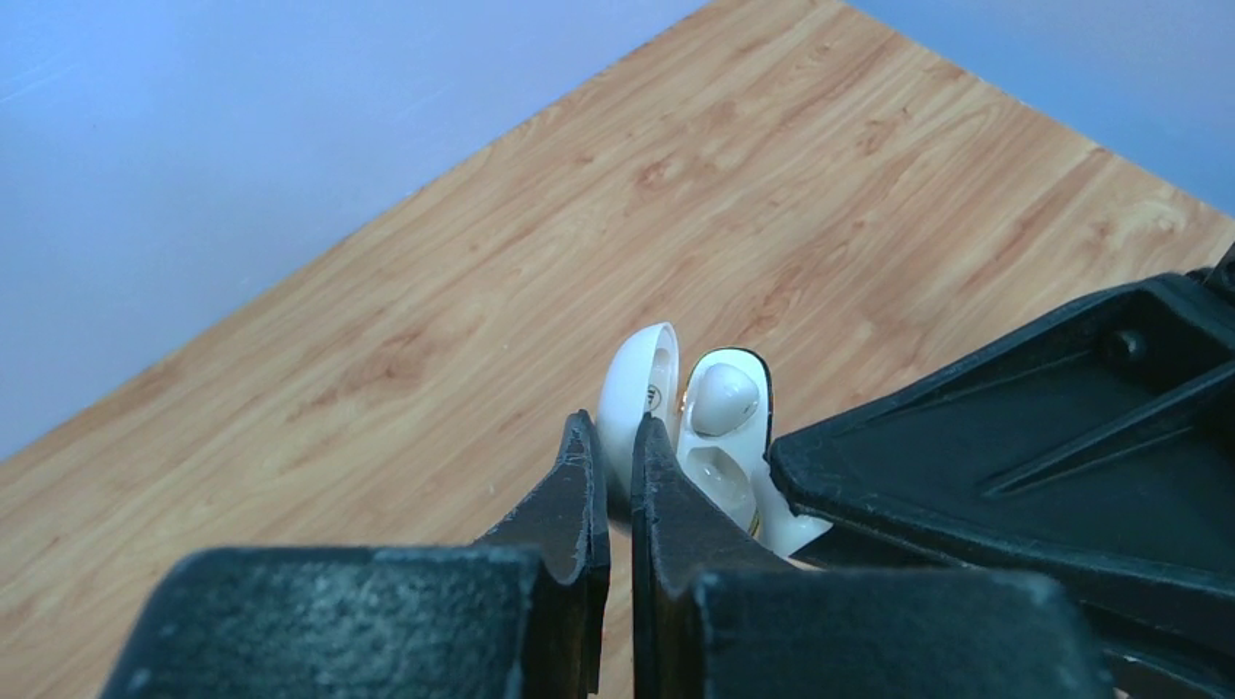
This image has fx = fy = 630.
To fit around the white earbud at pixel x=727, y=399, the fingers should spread 0.015 m.
